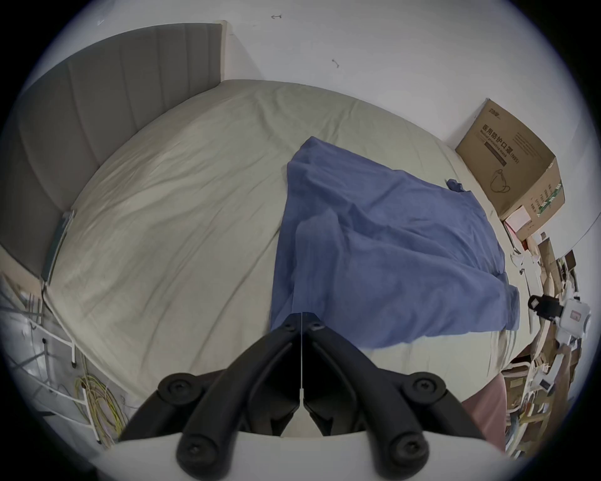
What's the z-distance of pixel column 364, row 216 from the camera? 0.240m
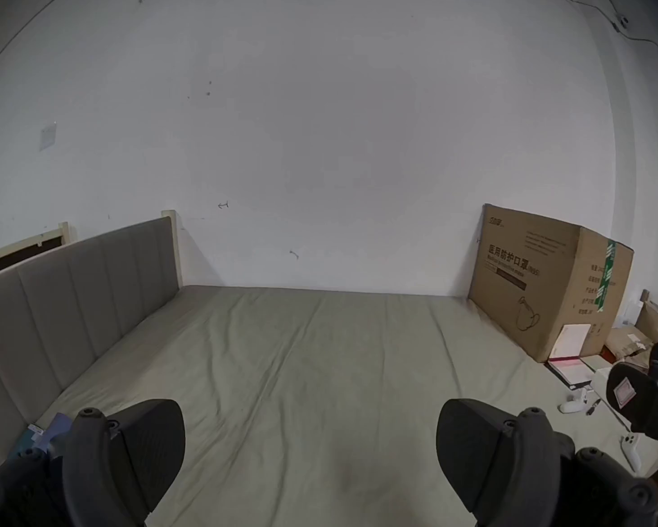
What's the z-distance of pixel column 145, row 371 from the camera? 0.528m
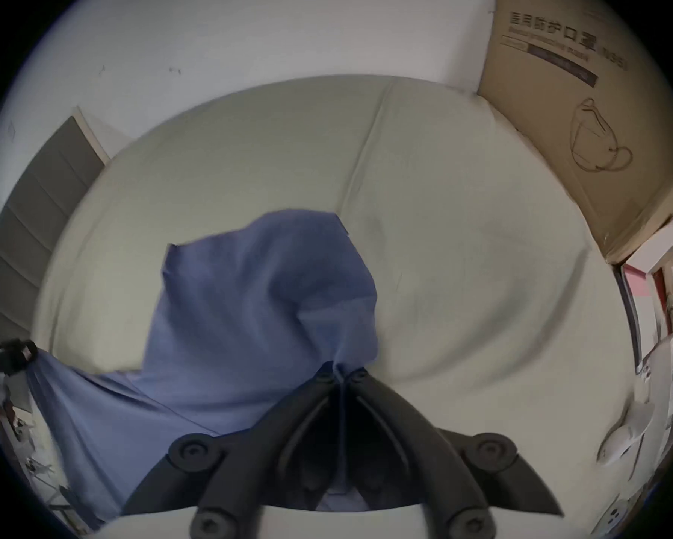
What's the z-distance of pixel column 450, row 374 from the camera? 0.111m
